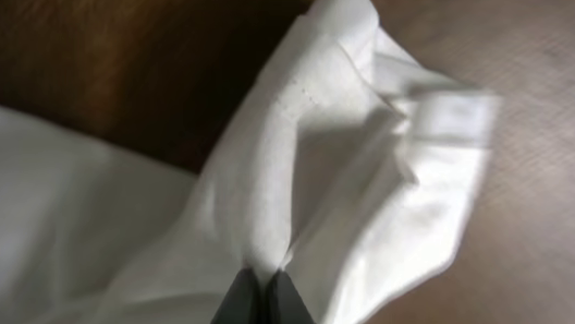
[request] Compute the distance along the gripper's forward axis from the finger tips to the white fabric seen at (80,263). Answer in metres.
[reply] 0.060 metres
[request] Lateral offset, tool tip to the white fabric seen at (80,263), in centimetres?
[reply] left: 8.7 centimetres
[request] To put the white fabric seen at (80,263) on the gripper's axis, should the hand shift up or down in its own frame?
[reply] down
